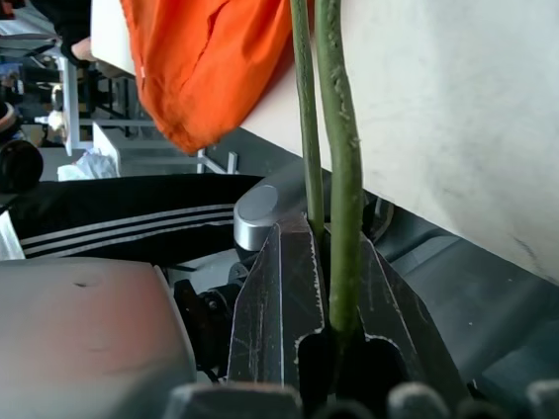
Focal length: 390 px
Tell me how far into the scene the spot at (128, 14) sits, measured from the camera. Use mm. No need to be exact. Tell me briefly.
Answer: The spot at (128, 14) sits about 416 mm away.
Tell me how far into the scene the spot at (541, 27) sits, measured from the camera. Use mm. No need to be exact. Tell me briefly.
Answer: The spot at (541, 27) sits about 101 mm away.
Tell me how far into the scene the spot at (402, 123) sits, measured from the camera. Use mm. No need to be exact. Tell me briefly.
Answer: The spot at (402, 123) sits about 144 mm away.
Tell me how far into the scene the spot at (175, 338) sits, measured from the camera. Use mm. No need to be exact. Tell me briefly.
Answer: The spot at (175, 338) sits about 287 mm away.
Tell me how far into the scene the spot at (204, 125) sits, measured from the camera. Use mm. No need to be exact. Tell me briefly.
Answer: The spot at (204, 125) sits about 293 mm away.
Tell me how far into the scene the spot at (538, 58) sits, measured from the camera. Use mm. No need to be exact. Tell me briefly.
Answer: The spot at (538, 58) sits about 102 mm away.
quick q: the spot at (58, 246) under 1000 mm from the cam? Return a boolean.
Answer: True
